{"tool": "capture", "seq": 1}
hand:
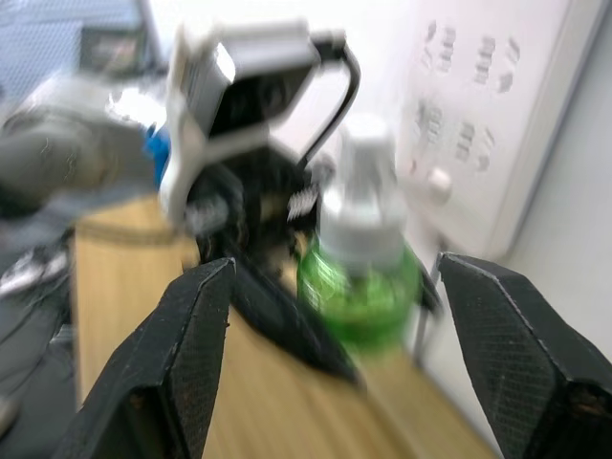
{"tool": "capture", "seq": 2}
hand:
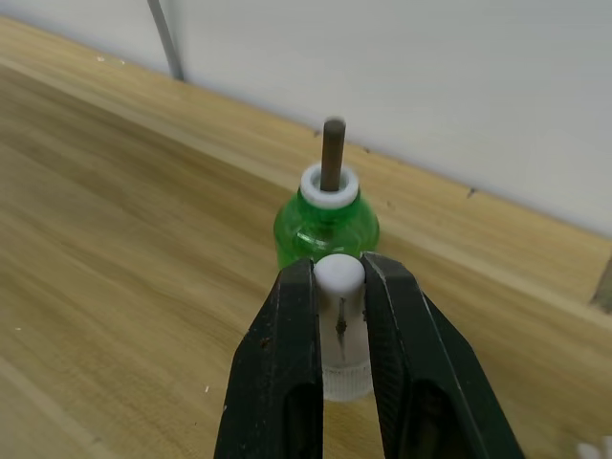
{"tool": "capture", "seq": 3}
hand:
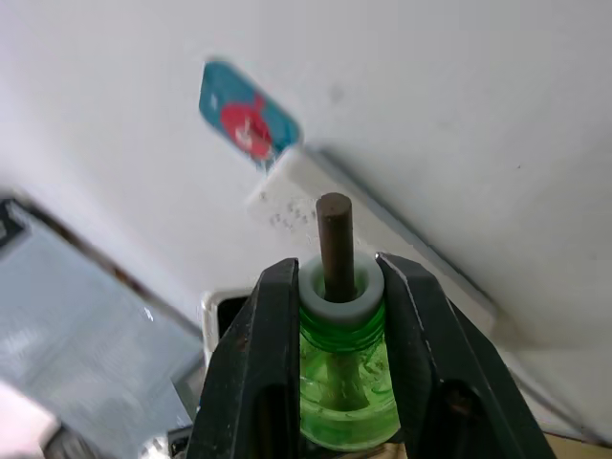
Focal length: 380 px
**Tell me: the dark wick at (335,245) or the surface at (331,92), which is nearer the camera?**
the dark wick at (335,245)

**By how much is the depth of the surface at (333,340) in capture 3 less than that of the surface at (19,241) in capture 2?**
8.8 cm

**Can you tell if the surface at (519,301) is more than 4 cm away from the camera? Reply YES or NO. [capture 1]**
YES

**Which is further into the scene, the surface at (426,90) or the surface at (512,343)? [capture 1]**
the surface at (426,90)

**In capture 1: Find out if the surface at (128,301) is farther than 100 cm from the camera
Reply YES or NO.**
NO

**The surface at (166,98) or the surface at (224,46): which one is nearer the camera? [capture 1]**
the surface at (224,46)

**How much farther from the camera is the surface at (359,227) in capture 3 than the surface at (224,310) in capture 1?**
16.2 cm

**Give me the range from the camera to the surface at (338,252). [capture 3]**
roughly 8.2 cm

